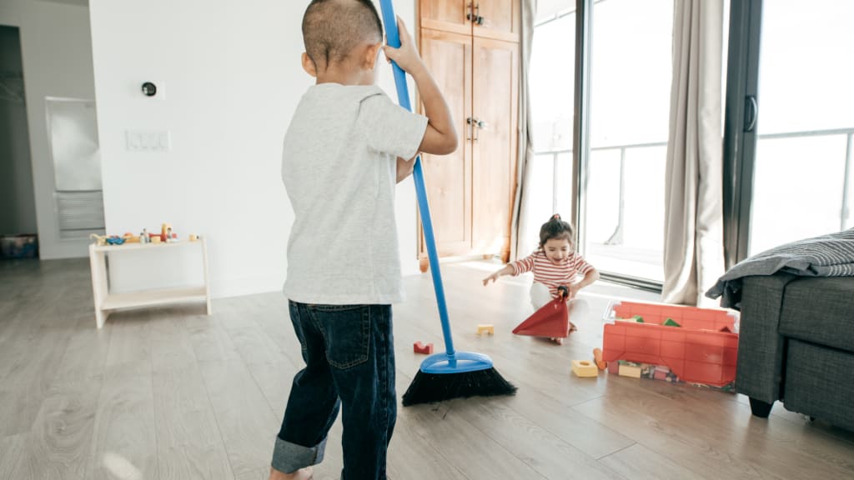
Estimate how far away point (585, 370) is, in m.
1.694
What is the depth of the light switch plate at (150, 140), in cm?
276.4
